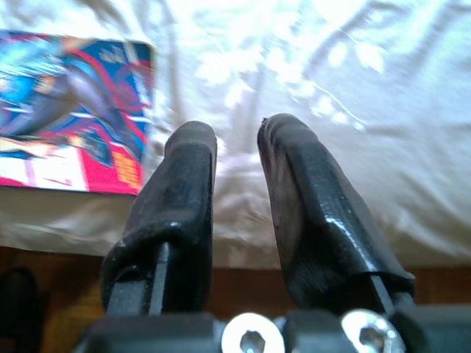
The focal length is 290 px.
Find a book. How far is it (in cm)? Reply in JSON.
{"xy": [73, 118], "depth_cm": 29.2}
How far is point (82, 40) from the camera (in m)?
0.304
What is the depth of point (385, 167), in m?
0.316
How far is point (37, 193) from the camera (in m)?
0.295
